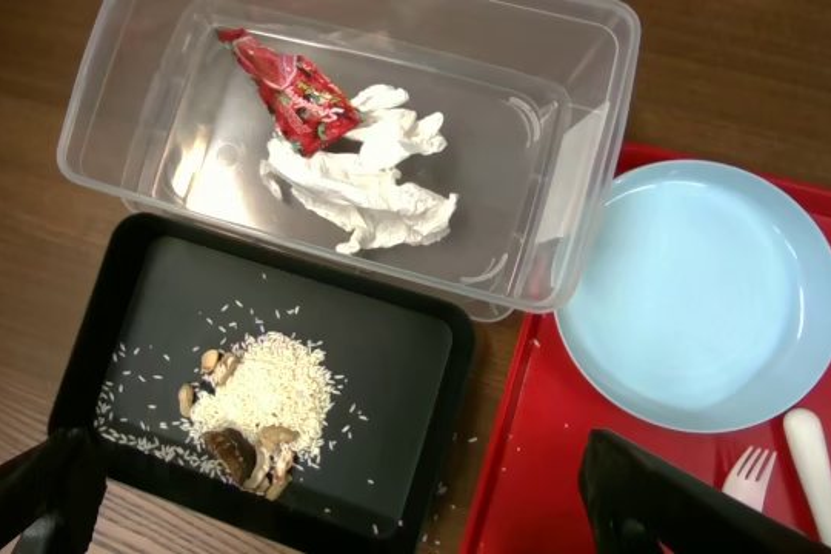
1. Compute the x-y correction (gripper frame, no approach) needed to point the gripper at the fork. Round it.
11 inches to the right and 8 inches down
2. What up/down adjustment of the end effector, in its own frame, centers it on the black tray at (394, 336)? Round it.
5 inches down
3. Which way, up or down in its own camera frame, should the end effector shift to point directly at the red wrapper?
Up
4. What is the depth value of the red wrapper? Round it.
14 inches
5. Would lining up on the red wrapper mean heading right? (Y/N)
N
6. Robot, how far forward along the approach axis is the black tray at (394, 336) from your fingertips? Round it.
10 inches
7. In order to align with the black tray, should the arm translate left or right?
Right
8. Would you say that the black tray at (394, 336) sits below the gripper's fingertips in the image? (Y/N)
N
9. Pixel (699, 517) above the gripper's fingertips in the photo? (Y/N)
N
